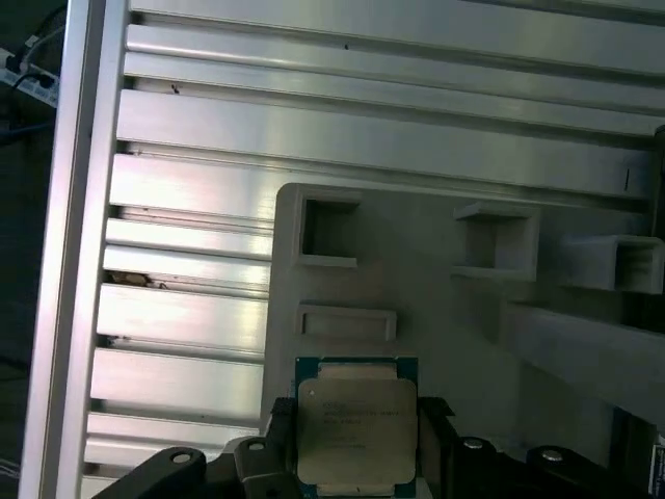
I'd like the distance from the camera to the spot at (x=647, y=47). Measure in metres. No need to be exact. 0.25
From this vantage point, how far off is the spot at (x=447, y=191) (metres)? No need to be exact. 0.25
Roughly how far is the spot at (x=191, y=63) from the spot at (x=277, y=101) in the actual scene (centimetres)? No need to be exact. 6
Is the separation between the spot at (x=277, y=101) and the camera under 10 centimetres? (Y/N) N
